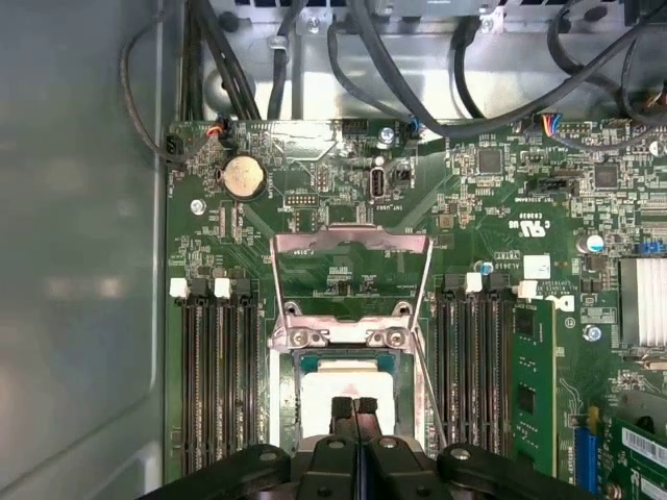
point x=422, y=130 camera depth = 20.6 centimeters.
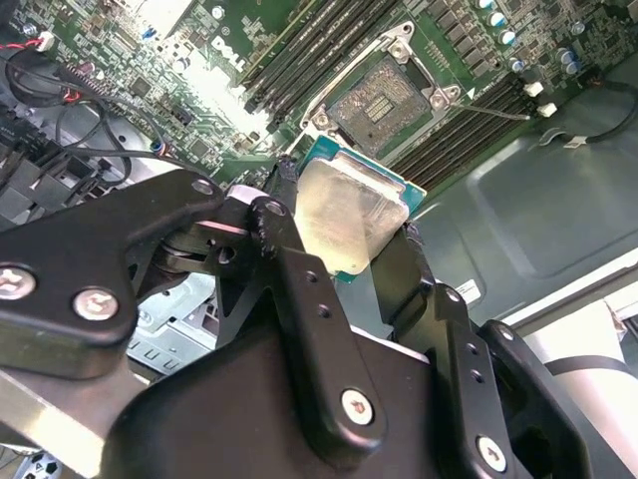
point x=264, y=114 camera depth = 27.8 centimeters.
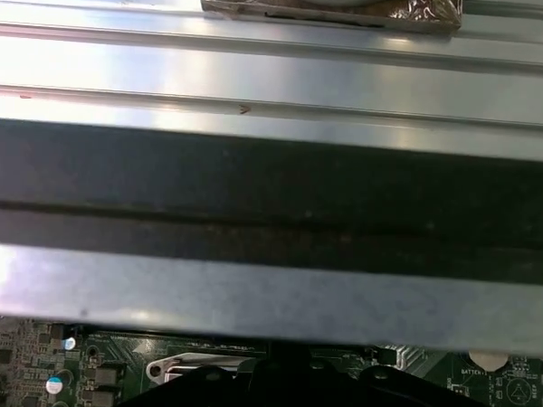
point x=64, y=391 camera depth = 16.9 centimeters.
